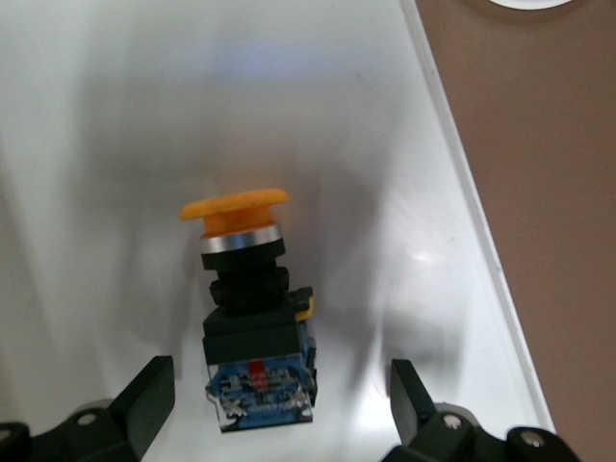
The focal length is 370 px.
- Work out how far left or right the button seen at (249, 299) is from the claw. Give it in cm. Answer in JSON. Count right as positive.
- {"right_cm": -1.0}
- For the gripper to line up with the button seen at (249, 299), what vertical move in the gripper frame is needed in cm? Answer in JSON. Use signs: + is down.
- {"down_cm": -4.0}
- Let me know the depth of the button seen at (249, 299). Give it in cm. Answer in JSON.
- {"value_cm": 12.8}
